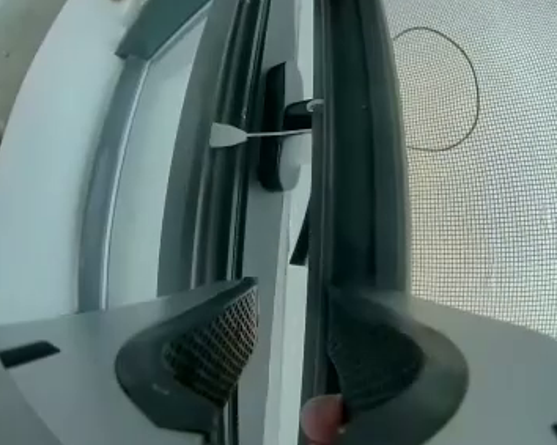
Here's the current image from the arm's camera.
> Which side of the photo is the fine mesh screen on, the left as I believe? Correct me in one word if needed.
Right
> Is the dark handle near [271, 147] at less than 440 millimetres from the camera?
yes
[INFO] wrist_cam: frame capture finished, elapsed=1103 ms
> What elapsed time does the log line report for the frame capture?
1103 ms
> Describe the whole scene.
Two dark, textured gripper jaws are open in front of a window or door with dark frames. A black handle and a thin cable with a pale tab are visible near the middle. A fine mesh with a curved dark wire in front of it is on one side, and a fingertip shows at the bottom.
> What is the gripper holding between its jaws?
Nothing, the jaws are open
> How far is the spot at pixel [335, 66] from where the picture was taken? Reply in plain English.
Close to 109 millimetres.
